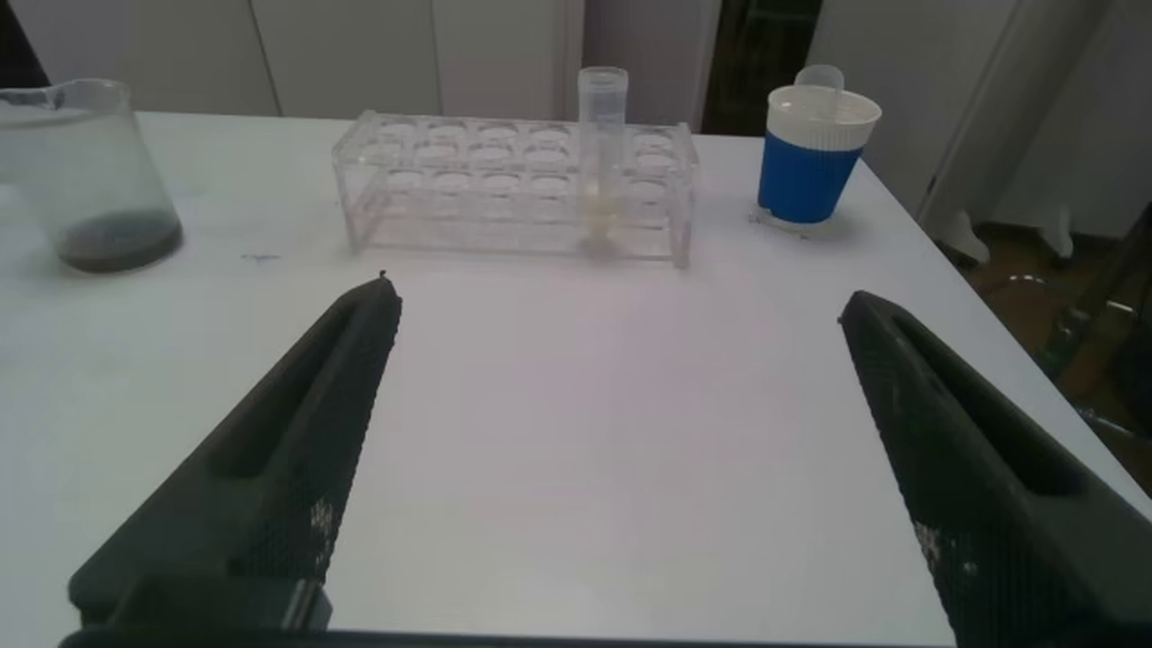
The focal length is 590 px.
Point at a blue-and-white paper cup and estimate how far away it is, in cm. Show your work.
Position in the image: (814, 141)
Edges: (812, 224), (827, 87)
Size in pixels = sqrt((827 - 812)^2 + (224 - 87)^2) = 138 px
Actual size ≈ 9.9 cm
Distance = focal length * actual size / size in pixels = 590 * 9.9 / 138 = 42.3 cm
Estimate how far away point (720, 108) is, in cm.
266.8
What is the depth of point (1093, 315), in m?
0.98
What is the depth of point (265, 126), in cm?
58.5
